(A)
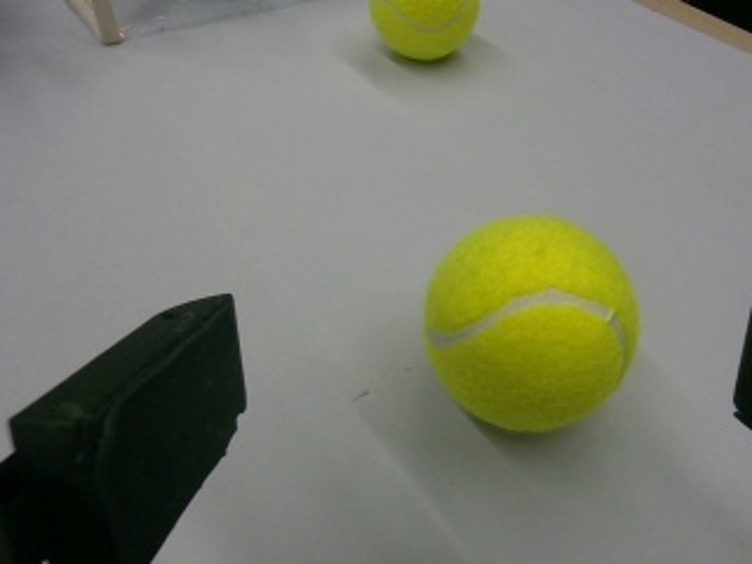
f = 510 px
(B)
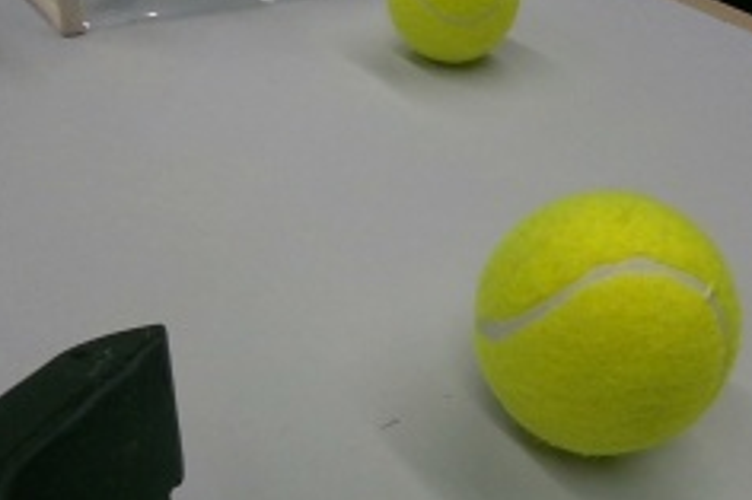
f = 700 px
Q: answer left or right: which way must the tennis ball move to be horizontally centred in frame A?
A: left
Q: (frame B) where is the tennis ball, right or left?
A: right
